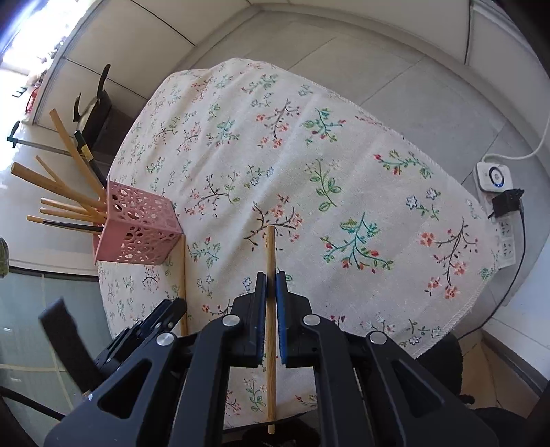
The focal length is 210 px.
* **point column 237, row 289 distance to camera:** 19.5 centimeters.
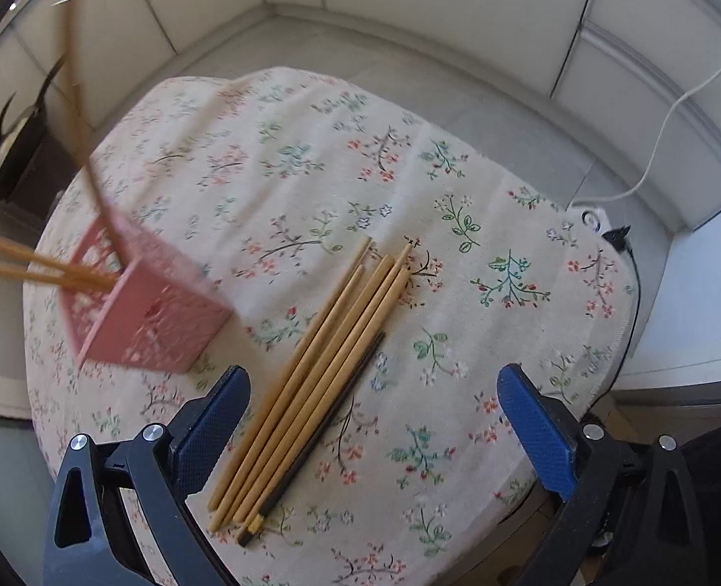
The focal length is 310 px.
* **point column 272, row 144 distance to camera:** 24.8 centimeters.
